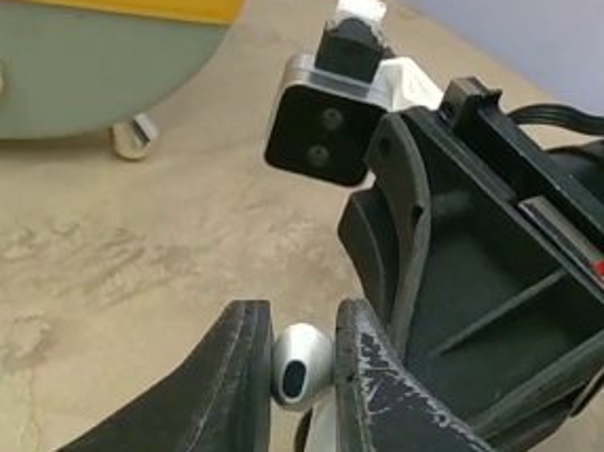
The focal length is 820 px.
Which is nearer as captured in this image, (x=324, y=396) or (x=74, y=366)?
(x=324, y=396)

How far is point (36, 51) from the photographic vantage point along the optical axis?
0.369 m

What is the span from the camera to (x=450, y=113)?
0.263 m

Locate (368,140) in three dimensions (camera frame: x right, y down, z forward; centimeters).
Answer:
(2.5, -3.2, 30.7)

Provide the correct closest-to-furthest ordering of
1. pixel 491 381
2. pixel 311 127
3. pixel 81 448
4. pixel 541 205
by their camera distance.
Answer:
1. pixel 81 448
2. pixel 491 381
3. pixel 541 205
4. pixel 311 127

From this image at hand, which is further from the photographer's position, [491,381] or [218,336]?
[491,381]

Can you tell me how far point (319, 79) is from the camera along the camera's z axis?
0.973 ft

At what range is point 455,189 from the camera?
0.249 m

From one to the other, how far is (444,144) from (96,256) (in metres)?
0.195

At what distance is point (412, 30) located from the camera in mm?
676

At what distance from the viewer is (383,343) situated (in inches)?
4.68

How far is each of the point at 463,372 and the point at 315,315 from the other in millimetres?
188

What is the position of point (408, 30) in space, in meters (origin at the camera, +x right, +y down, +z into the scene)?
(0.089, -0.163, 0.674)

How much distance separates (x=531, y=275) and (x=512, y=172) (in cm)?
3.6

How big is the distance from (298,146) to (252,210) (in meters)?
0.134

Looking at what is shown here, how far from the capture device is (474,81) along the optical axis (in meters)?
0.260

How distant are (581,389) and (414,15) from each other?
0.519 m

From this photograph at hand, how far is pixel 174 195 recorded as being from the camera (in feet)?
1.421

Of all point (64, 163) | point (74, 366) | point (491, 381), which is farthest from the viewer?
point (64, 163)

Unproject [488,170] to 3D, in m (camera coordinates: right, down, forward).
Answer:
(0.058, -0.017, 0.252)

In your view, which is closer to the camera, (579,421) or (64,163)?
(579,421)

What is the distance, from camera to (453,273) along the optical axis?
9.18 inches

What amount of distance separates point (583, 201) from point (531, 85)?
1.468 feet
